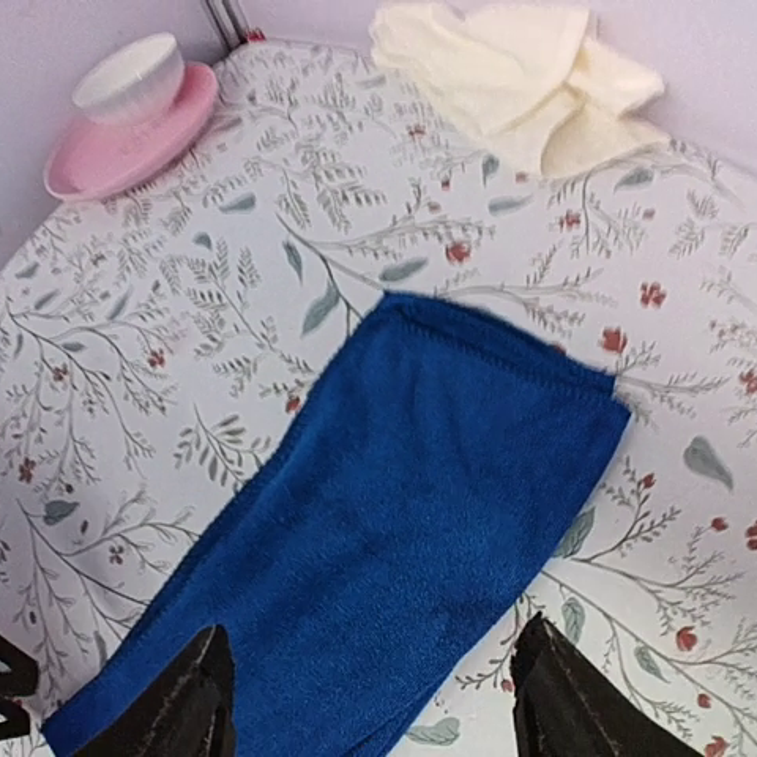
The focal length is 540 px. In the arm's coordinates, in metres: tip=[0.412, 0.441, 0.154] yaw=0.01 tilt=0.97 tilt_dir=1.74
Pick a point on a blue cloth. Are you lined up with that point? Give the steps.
Blue cloth: at (439, 461)
Where the gripper would land if lowered straight down: (448, 647)
Offset right in the picture ≈ 0.002 m
Offset up in the picture ≈ 0.087 m
Picture right, in the arm's axes = (cos(yaw), sin(yaw)) = (cos(0.01), sin(0.01)) = (1.000, 0.010)
Picture up, in the arm's axes = (-sin(yaw), cos(yaw)) = (-0.010, 1.000)
Move = offset right × picture right + offset up × picture up = 0.002 × (1.000, 0.010) + 0.087 × (-0.010, 1.000) = (0.001, 0.087) m
Goal = tip + move = (0.412, 0.441) + (0.001, 0.087) = (0.413, 0.528) m
Length of the move = √(0.001² + 0.087²) = 0.087 m
Lined up (within 0.02 m)? 0.087 ≥ 0.02, so no
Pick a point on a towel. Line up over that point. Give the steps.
Towel: at (519, 74)
Where the gripper would land if lowered straight down: (448, 647)
Offset right in the picture ≈ 0.089 m
Offset up in the picture ≈ 0.344 m
Picture right, in the arm's axes = (cos(yaw), sin(yaw)) = (cos(0.01), sin(0.01)) = (1.000, 0.010)
Picture up, in the arm's axes = (-sin(yaw), cos(yaw)) = (-0.010, 1.000)
Move = offset right × picture right + offset up × picture up = 0.089 × (1.000, 0.010) + 0.344 × (-0.010, 1.000) = (0.086, 0.345) m
Goal = tip + move = (0.412, 0.441) + (0.086, 0.345) = (0.498, 0.786) m
Length of the move = √(0.086² + 0.345²) = 0.356 m
Already lined up (within 0.02 m)? 0.356 ≥ 0.02, so no
